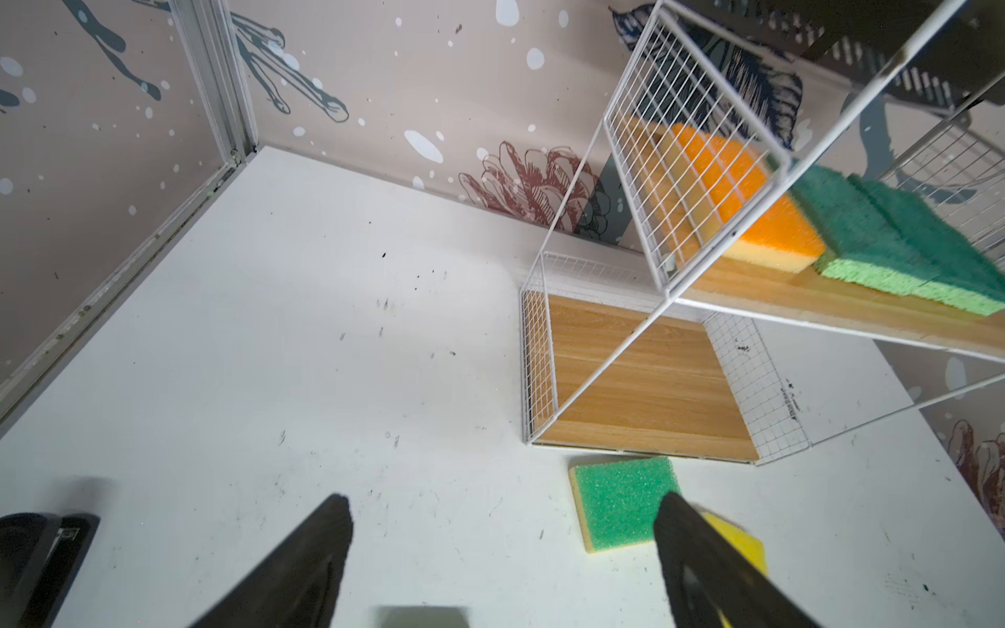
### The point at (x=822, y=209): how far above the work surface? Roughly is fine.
270mm

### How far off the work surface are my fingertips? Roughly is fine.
257mm

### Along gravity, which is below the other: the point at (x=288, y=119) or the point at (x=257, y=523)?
The point at (x=257, y=523)

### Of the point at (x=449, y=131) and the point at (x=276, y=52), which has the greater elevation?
The point at (x=276, y=52)

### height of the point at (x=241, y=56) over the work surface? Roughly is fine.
92mm

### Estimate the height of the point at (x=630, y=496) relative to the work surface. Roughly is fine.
19mm

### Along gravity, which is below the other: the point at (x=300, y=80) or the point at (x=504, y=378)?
The point at (x=504, y=378)

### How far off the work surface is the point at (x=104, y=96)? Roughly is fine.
100mm

